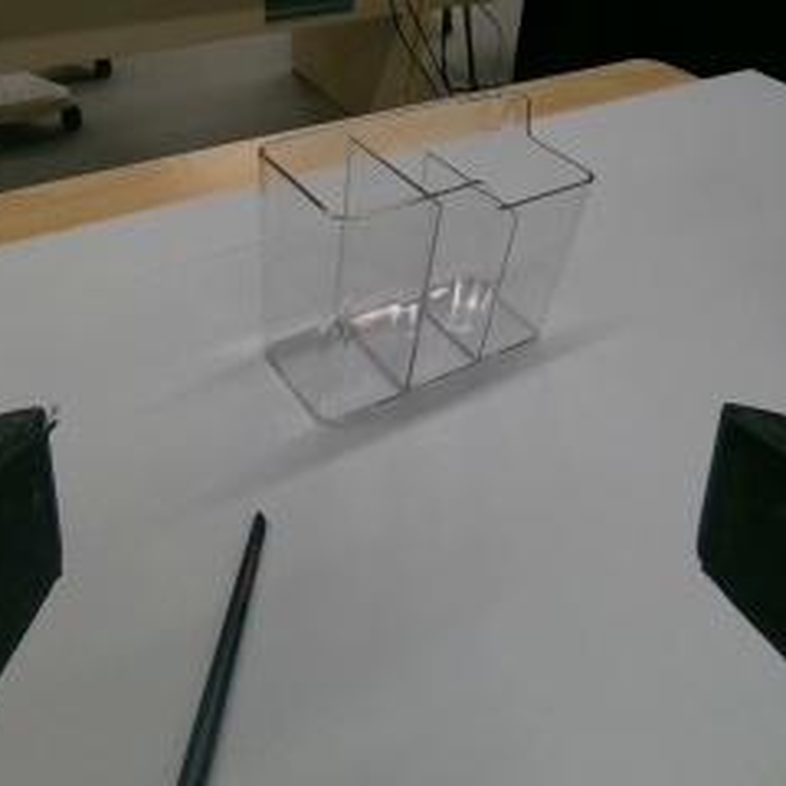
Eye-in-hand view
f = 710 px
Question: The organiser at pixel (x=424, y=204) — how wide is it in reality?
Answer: About 13.6 centimetres across.

